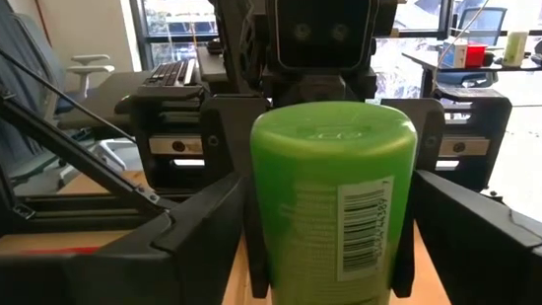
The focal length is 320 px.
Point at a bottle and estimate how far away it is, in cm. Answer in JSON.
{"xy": [333, 195], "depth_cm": 6.7}
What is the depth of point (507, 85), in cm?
333.8
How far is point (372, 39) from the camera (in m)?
0.167
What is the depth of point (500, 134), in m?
0.158
